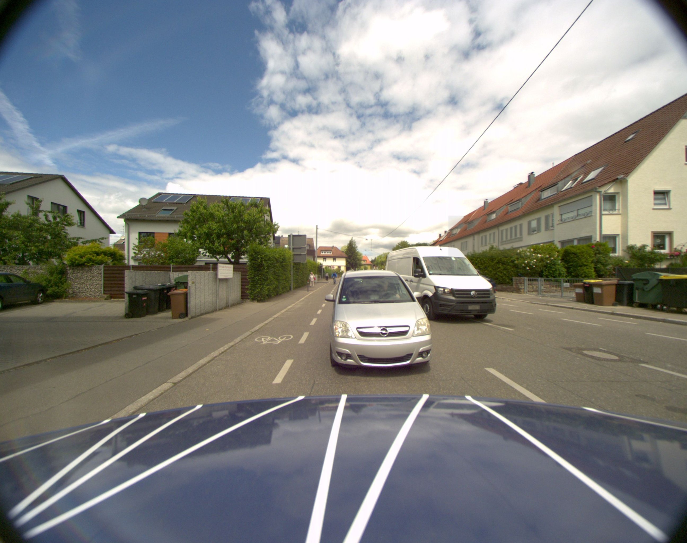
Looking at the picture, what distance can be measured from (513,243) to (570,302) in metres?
19.1

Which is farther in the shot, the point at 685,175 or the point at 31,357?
the point at 685,175

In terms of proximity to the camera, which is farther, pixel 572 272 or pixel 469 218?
pixel 469 218

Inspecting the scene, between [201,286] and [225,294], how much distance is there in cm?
177

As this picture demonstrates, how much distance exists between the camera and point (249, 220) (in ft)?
41.5

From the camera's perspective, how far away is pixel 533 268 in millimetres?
16112

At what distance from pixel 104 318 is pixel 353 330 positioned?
1032cm

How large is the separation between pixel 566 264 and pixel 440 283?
595 inches

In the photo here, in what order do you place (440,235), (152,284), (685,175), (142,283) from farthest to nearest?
(440,235), (685,175), (152,284), (142,283)

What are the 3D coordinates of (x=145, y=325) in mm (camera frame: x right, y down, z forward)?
(-6345, 1628, 7665)

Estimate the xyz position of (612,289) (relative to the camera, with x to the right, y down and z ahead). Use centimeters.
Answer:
(1119, 65, 1008)

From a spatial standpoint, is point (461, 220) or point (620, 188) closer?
point (620, 188)

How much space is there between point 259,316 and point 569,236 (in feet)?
77.6

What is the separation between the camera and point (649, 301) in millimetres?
9299

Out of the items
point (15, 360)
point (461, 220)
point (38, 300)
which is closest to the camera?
point (15, 360)

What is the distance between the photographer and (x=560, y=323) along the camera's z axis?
806 centimetres

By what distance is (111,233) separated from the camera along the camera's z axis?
2848 centimetres

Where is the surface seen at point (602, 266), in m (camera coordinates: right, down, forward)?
(16.78, -0.49, 15.71)

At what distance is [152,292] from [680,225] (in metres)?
30.4

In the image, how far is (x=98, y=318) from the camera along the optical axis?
8715mm

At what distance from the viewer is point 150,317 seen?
864 cm

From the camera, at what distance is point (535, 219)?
2491cm

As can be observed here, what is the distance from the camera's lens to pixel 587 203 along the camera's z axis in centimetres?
1770
